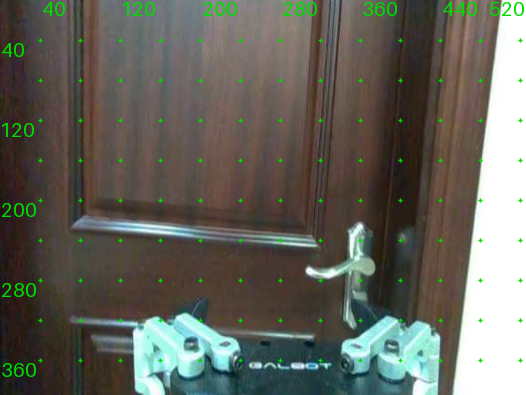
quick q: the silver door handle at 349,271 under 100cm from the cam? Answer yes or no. yes
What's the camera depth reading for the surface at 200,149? Close to 52.8cm.
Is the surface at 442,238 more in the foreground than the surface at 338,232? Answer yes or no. yes
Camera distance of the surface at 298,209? Looks like 54.1cm.
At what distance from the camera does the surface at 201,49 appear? It's roughly 51.5cm from the lens.
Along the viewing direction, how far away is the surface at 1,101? I'd estimate 48.7cm.
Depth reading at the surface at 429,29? Looks like 45.1cm.
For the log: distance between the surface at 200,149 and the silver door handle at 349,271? About 30.9cm, straight-line.
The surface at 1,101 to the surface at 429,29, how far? ~67.9cm
